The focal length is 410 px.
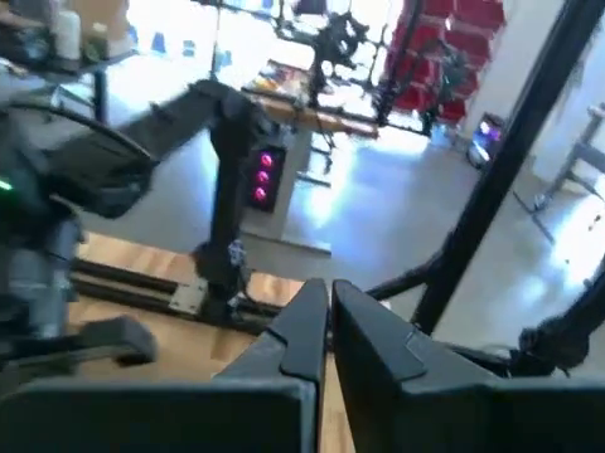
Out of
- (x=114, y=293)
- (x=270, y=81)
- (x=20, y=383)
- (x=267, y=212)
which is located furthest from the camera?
(x=267, y=212)

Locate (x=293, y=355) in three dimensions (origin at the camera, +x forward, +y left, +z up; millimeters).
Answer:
(65, 2, -21)

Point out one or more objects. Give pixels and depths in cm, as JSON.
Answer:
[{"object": "wooden table", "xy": [151, 257], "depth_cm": 86.9}]

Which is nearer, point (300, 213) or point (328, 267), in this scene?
point (328, 267)

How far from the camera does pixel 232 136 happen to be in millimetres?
537

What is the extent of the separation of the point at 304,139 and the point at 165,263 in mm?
1439

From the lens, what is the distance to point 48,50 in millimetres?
2065

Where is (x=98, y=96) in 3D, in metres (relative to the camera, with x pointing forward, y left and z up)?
(2.364, 1.197, 0.766)

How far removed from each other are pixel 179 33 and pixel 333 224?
2563mm

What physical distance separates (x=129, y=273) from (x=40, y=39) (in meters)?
1.90

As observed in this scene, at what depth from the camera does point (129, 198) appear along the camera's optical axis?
354 mm

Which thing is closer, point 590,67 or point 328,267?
point 328,267

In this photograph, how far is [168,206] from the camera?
243.8cm

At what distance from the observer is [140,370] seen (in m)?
0.63

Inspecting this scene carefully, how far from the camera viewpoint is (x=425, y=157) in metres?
4.13

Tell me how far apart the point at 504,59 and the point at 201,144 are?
275.8 cm

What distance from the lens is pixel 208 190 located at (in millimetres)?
2722

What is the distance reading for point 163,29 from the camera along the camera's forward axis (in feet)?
12.59
